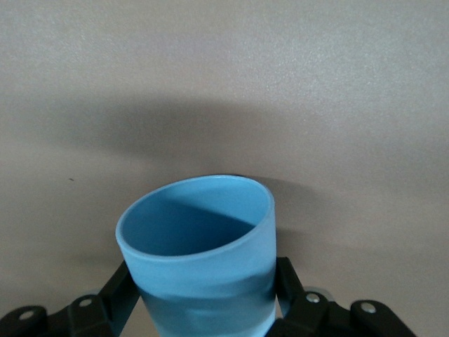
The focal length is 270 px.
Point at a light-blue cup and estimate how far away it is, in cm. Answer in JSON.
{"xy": [197, 239], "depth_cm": 17.3}
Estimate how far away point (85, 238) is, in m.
0.19
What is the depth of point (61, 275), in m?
0.20
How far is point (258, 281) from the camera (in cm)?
12.3
